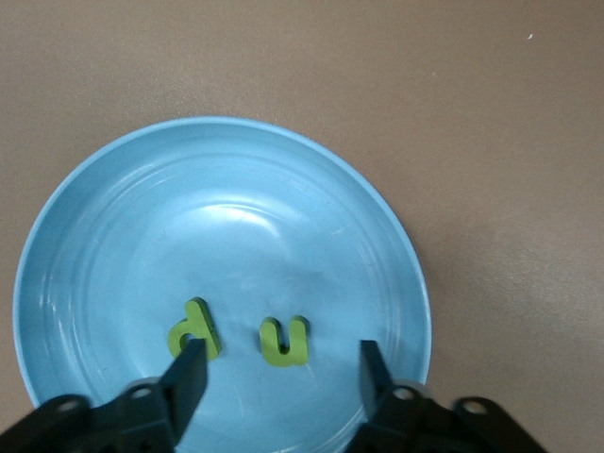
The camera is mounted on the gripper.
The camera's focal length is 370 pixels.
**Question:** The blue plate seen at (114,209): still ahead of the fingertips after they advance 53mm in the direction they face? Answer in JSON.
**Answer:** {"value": false}

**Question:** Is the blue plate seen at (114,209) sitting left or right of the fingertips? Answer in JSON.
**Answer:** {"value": "left"}

